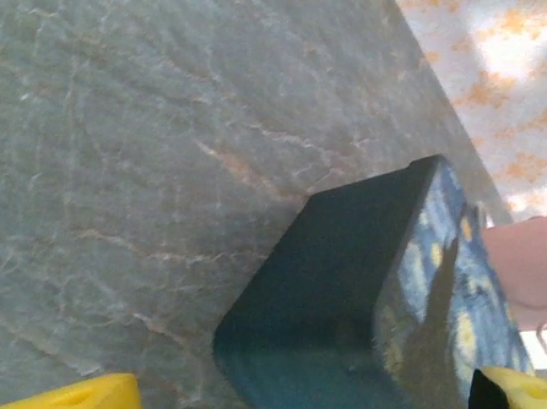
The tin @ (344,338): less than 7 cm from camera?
No.

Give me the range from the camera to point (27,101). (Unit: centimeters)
15.6 cm.

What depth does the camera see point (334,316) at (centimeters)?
15.3 cm.

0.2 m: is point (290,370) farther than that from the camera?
No.

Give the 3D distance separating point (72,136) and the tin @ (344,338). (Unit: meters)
0.111 m.

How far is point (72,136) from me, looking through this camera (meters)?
0.165 m.

